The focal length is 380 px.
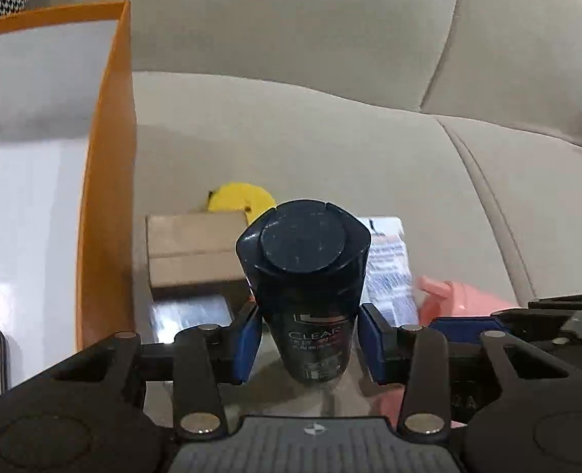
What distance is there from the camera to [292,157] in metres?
0.346

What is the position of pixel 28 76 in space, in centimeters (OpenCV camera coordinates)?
(-20.8, -12.2, 22.8)

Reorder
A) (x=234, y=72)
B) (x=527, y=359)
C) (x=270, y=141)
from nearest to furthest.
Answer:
(x=527, y=359) → (x=270, y=141) → (x=234, y=72)

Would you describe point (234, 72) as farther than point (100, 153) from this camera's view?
Yes

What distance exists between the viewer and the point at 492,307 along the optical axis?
237 millimetres

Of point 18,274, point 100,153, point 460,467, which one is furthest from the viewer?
point 18,274

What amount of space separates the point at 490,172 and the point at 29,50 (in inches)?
18.86

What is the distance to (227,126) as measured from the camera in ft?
1.144

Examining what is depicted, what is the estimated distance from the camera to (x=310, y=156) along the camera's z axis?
1.157 feet

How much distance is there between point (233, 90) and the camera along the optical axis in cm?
38.1

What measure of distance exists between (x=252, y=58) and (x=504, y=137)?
0.360 metres

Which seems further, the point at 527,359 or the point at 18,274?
the point at 18,274

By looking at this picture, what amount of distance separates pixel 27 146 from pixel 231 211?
0.661 ft

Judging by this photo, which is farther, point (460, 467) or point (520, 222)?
point (520, 222)

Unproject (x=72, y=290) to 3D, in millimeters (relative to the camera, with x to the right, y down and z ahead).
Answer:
(-141, 35, 216)

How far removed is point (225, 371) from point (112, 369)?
0.105ft

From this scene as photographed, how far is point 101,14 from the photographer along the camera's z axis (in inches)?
8.02

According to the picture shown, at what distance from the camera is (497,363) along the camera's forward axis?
0.076 meters

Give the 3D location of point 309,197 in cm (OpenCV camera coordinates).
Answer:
(1.5, -3.3, 32.5)

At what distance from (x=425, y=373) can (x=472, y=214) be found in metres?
0.333

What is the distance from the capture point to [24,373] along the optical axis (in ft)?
0.598

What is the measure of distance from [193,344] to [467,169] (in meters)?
0.396

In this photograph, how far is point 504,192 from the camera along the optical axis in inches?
15.52
